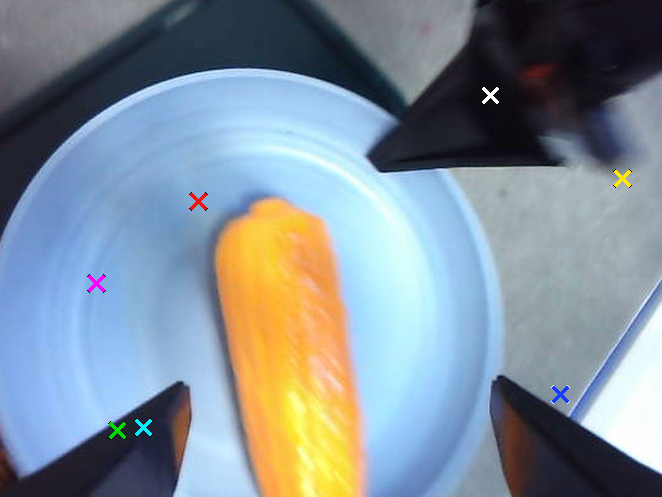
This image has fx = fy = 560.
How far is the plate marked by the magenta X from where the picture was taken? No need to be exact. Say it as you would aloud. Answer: Two hundred forty-seven millimetres.
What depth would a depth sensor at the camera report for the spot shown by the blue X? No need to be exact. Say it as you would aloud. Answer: Three hundred seventy millimetres.
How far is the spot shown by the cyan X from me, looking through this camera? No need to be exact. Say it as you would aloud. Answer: One hundred millimetres.
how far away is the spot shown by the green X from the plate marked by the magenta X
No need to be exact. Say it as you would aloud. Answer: One hundred sixty-two millimetres.
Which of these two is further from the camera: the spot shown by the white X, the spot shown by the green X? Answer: The spot shown by the white X.
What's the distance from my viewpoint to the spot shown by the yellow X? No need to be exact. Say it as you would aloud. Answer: Four hundred thirty millimetres.
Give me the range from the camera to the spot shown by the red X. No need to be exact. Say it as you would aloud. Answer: Two hundred seventy-one millimetres.
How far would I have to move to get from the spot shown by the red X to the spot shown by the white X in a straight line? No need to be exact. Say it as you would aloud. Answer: One hundred forty-one millimetres.
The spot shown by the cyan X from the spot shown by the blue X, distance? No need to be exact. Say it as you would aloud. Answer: Three hundred thirty-four millimetres.
